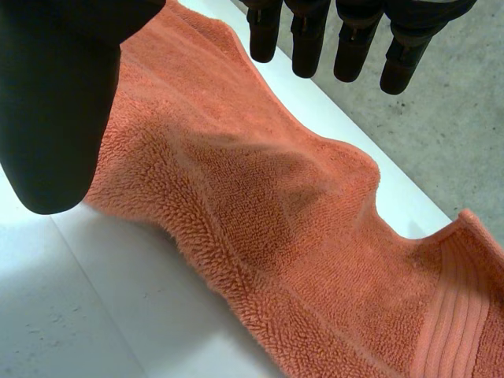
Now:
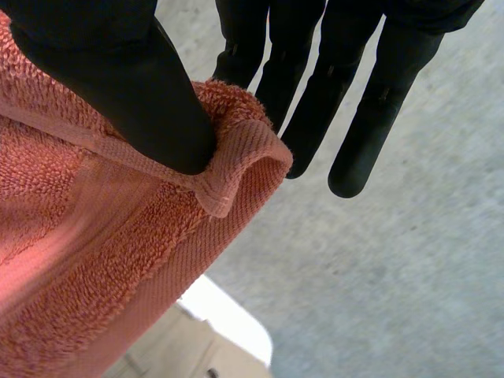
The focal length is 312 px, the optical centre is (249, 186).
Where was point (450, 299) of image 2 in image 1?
out of view
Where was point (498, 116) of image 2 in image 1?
out of view
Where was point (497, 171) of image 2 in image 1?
out of view
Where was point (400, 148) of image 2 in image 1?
out of view
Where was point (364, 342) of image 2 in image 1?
out of view
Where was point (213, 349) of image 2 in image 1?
out of view
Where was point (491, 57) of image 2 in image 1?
out of view
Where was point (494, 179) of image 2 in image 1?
out of view
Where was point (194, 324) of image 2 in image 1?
out of view
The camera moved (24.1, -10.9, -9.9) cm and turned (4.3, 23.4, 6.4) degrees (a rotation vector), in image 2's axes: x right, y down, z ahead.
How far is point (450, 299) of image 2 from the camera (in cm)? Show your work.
In image 1: out of view, so can't triangulate
Depth by eye: about 63.4 cm
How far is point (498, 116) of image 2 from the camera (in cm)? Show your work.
In image 1: out of view, so can't triangulate
Depth by eye: about 51.7 cm
